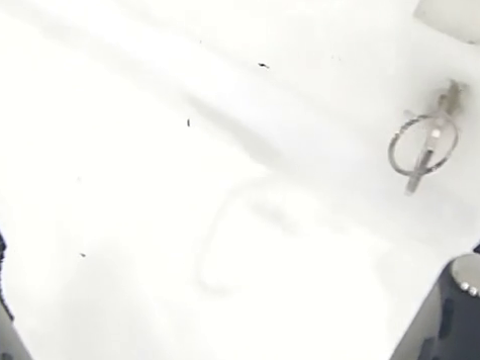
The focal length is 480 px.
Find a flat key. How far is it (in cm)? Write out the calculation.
Location: (427, 147)
Opposite edges: (414, 114), (451, 154)
Size in the image = √((451 − 414)² + (154 − 114)²) = 54 px
Real size ≈ 1.7 cm
Depth = focal length × real size ÷ size in the image = 480 × 1.7 ÷ 54 = 15.1 cm
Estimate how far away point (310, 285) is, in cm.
22.4
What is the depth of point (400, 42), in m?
0.15
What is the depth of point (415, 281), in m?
0.20
